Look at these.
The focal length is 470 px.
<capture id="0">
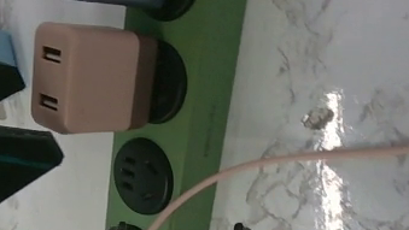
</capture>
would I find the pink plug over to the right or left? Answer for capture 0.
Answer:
left
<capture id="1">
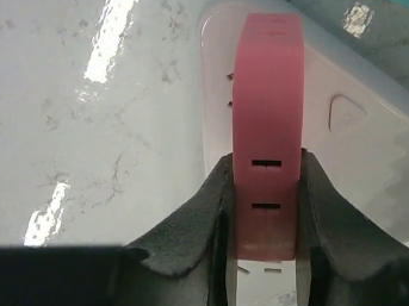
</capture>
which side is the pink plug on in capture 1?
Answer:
right
